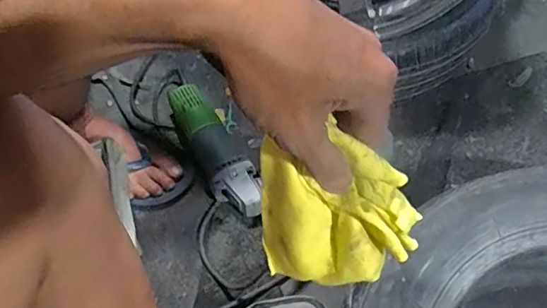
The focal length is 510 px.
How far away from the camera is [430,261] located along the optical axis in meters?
0.512

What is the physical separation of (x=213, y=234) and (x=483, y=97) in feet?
1.644

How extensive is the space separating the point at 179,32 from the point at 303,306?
1.618ft

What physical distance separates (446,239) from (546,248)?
122mm

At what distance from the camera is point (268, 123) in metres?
0.232

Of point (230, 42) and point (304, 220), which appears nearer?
point (230, 42)

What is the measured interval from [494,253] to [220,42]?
454 millimetres

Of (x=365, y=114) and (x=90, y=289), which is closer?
(x=365, y=114)

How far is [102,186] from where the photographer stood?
12.31 inches

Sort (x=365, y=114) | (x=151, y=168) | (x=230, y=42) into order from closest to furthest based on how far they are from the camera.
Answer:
(x=230, y=42), (x=365, y=114), (x=151, y=168)

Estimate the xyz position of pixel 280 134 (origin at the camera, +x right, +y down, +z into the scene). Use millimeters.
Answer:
(3, -9, 238)

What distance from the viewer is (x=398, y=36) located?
686 mm

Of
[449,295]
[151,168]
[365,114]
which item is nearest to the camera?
[365,114]

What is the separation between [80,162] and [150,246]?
1.521 feet

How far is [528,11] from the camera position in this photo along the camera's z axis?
95.3 cm

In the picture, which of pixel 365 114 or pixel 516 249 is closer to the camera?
pixel 365 114

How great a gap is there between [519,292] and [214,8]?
2.030 ft

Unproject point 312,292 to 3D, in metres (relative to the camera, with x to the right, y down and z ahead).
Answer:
(0.053, 0.186, 0.677)

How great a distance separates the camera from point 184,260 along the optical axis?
2.324 ft

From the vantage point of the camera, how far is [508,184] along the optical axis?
0.566 m

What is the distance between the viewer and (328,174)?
0.280 meters

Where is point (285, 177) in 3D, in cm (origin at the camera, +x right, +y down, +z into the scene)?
(0.7, 1.4, 29.3)

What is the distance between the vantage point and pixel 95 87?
2.861 ft
